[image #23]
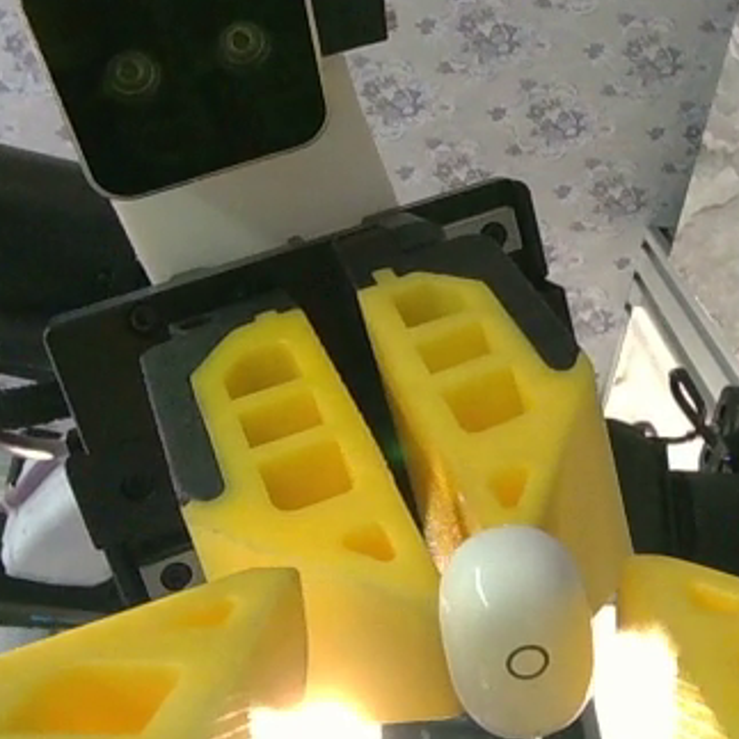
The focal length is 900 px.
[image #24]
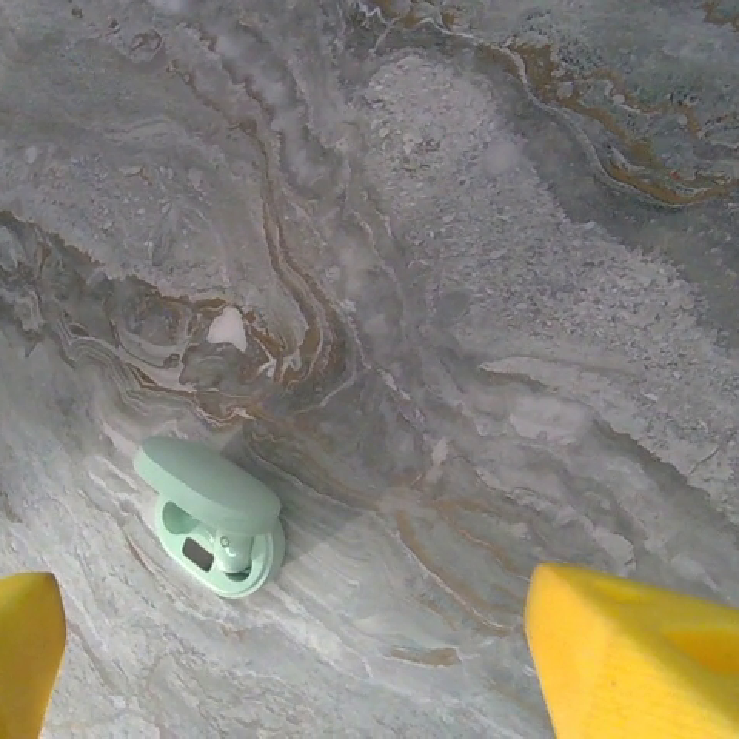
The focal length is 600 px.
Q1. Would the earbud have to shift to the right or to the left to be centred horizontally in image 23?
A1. Left

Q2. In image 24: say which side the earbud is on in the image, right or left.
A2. Left

